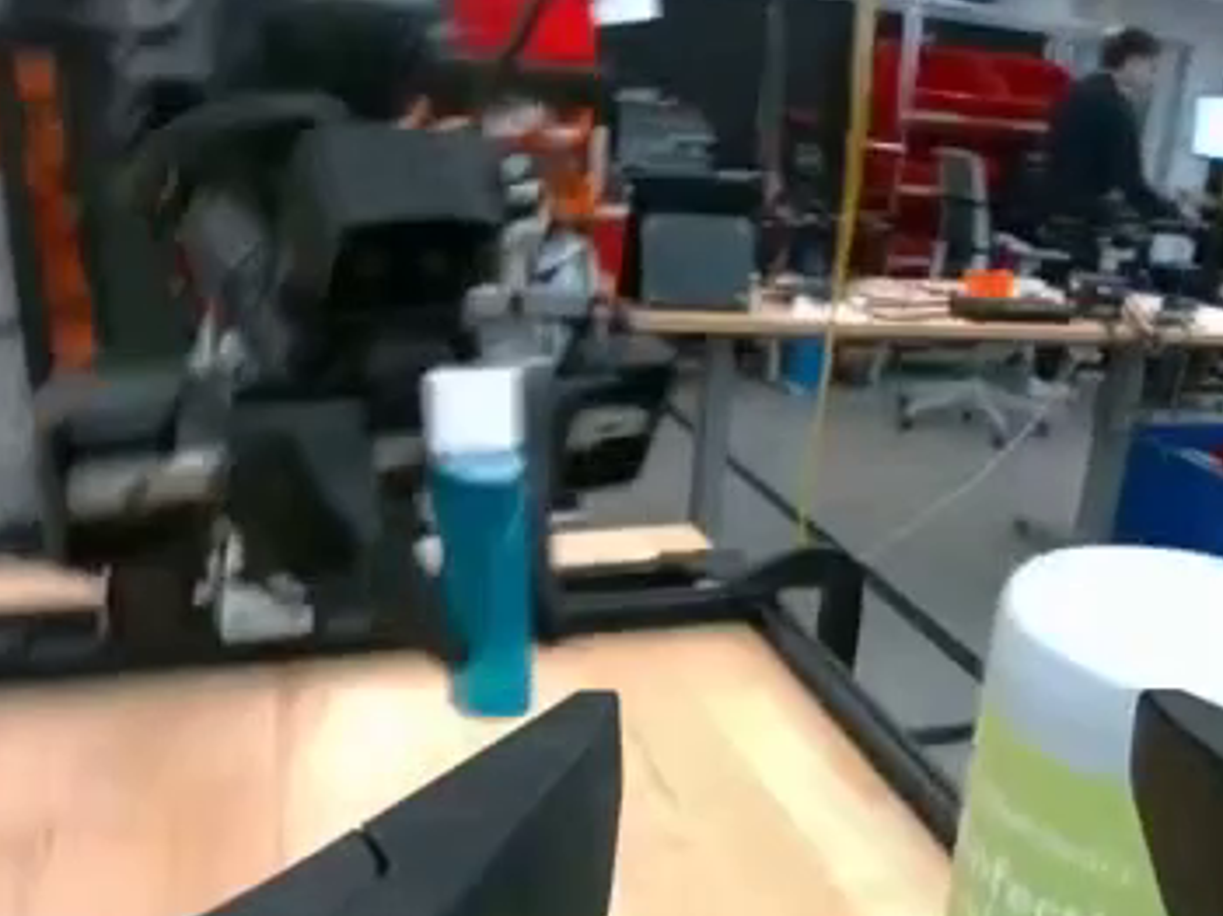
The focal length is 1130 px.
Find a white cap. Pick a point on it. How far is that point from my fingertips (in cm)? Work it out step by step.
Where the fingertips would meet: at (877, 731), depth ≈ 10.9 cm
White cap: at (469, 393), depth ≈ 28.0 cm
Ahead = object depth - fingertip depth = 28.0 - 10.9 = 17.1 cm
Right of the fingertips ≈ -8.4 cm
Down from the fingertips ≈ -5.5 cm
Distance = √(ahead² + right² + down²) = √(17.1² + (-8.4)² + (-5.5)²) = 19.8 cm
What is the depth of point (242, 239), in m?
0.338
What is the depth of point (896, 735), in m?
0.614
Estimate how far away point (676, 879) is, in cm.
51.4
